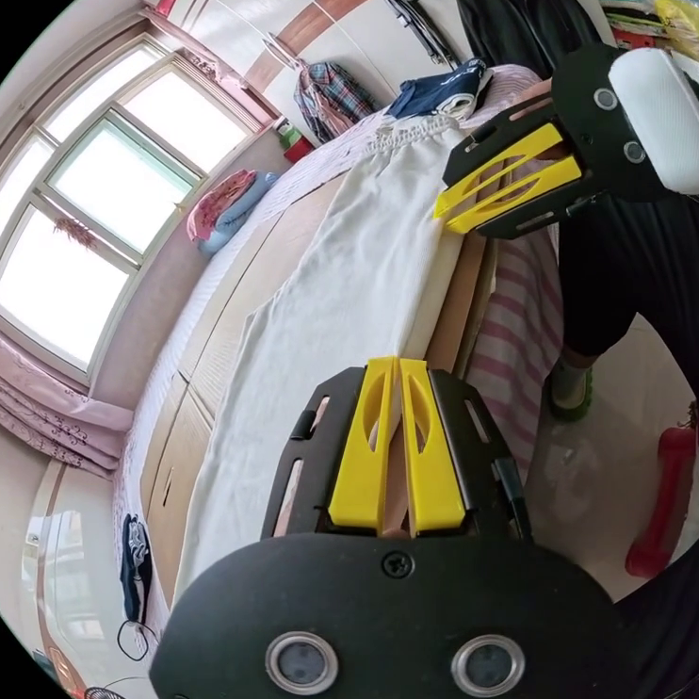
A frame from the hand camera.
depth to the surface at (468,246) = 0.312m
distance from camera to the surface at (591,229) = 0.334m
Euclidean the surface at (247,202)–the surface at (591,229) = 2.599m
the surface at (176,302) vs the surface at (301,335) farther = The surface at (176,302)
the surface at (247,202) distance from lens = 2.199m
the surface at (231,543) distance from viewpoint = 0.358m
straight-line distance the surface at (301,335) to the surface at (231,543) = 0.382m
